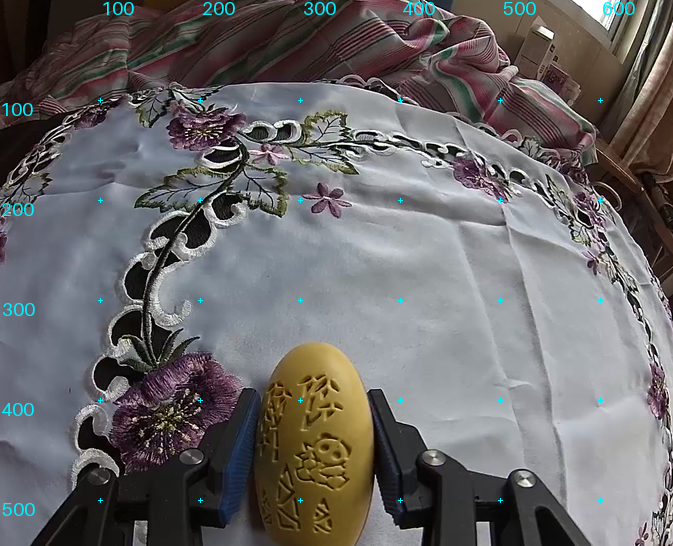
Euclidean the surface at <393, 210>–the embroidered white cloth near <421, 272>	48mm
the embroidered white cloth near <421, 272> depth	174mm
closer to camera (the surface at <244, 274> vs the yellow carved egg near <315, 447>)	The yellow carved egg near <315, 447>
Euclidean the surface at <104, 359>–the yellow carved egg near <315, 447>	100mm
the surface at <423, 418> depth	126mm
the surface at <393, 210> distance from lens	199mm
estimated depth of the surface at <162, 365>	114mm
